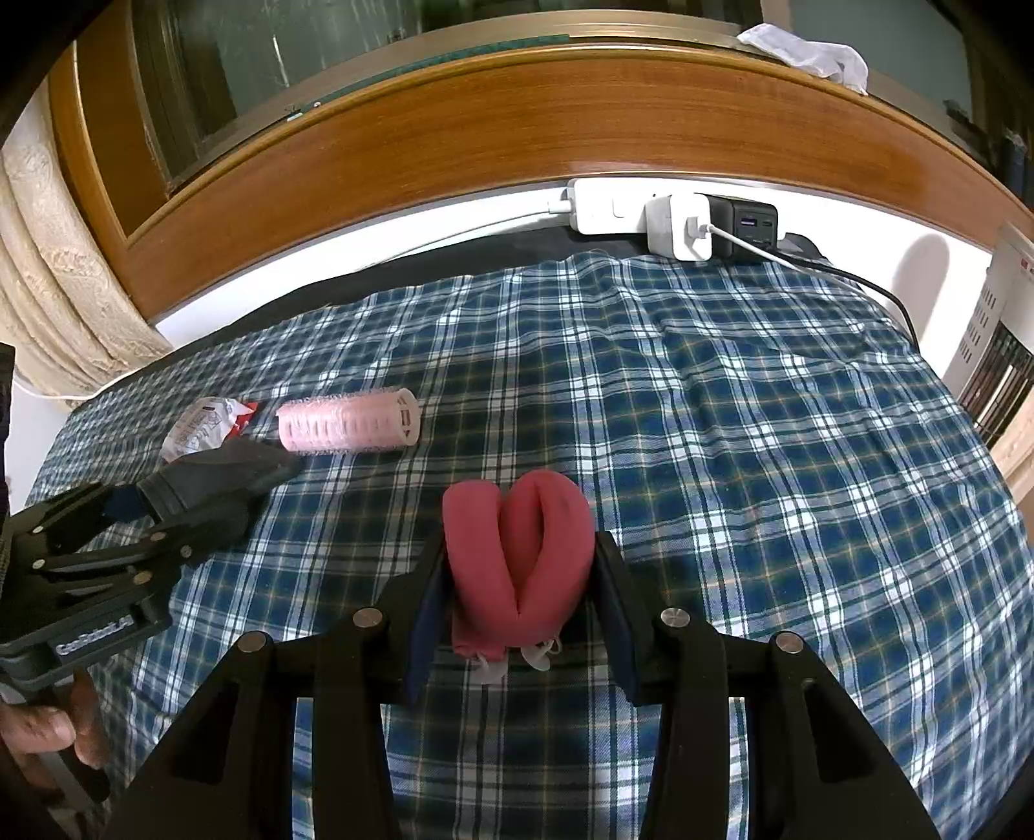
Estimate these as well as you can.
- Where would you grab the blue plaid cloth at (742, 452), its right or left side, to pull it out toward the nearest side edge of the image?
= right
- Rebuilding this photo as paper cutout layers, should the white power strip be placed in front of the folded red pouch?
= no
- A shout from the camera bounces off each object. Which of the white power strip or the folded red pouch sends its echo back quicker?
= the folded red pouch
